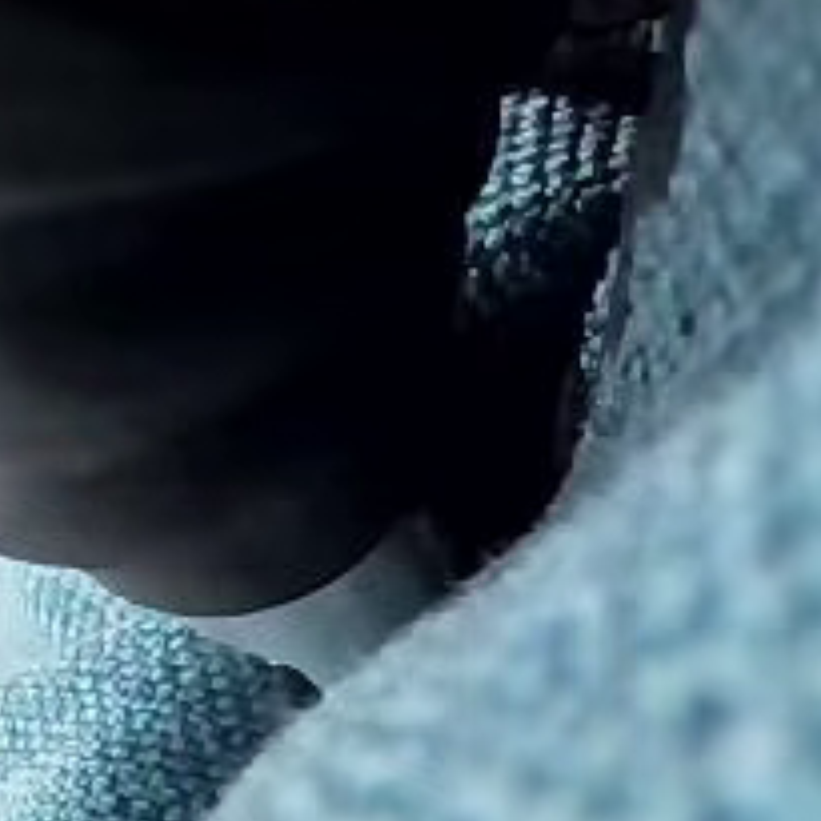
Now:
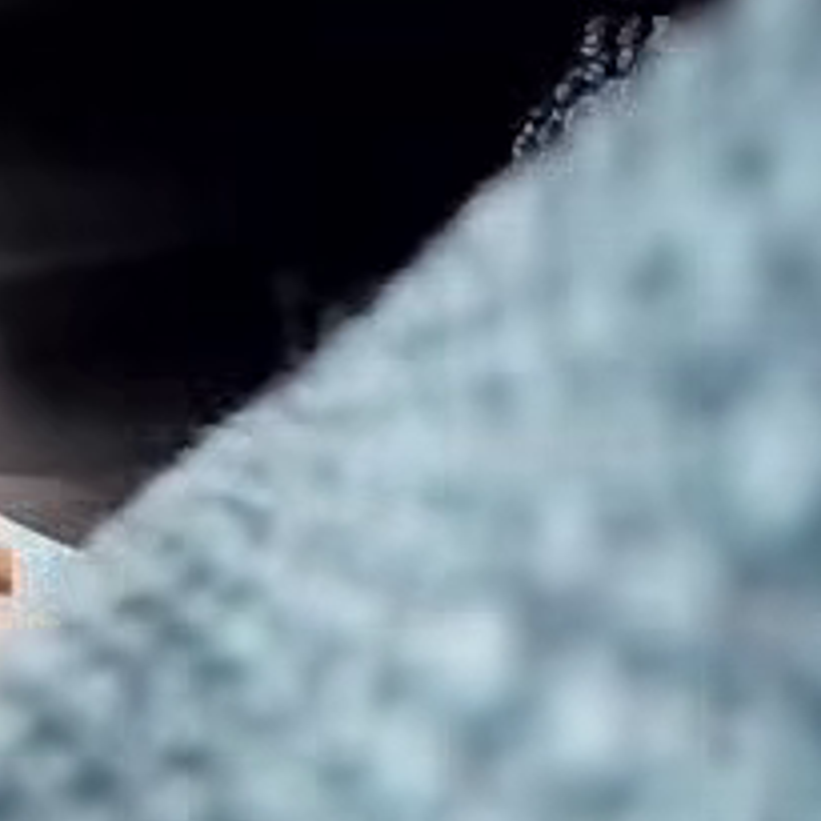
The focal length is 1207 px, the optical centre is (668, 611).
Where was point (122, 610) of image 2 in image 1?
moved
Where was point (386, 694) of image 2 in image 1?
moved
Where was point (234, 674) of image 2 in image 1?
moved
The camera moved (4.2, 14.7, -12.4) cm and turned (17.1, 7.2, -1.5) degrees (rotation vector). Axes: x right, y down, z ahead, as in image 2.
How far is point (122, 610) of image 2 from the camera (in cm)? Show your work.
Match in image 1: it moved, so can't triangulate
Estimated depth ≈ 5.0 cm
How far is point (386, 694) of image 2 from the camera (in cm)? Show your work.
Match in image 1: it moved, so can't triangulate
Estimated depth ≈ 4.5 cm
